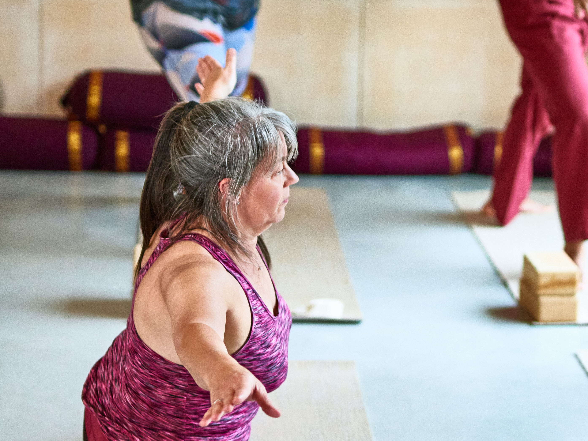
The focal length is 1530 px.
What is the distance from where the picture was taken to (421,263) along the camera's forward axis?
519 cm

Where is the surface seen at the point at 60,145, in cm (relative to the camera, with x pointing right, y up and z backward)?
(-94, 30, -634)

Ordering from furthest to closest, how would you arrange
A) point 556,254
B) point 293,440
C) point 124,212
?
point 124,212 > point 556,254 > point 293,440

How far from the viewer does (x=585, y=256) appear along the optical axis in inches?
201

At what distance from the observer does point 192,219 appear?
291 cm

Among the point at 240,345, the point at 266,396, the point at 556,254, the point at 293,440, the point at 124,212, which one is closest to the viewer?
the point at 266,396

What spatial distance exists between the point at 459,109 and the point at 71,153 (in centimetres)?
169

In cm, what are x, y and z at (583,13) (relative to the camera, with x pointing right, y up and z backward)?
(84, 60, -441)

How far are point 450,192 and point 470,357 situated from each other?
1.97 m

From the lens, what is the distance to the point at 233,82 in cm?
359

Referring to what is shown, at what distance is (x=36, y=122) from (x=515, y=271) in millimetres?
2293

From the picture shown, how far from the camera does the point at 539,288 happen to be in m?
4.51

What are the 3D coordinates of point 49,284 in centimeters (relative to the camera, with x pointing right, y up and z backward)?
(-76, -20, -490)

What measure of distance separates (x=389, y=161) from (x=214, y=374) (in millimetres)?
3965

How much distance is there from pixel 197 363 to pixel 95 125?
13.1ft

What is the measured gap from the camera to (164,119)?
2.96 meters

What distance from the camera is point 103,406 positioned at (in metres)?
3.11

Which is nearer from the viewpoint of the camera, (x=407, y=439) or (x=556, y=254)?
(x=407, y=439)

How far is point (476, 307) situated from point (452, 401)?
833 mm

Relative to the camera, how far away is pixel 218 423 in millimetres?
3054

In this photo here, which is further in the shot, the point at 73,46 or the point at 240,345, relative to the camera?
the point at 73,46

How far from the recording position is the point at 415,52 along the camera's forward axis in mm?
6672

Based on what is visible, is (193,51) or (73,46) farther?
(73,46)
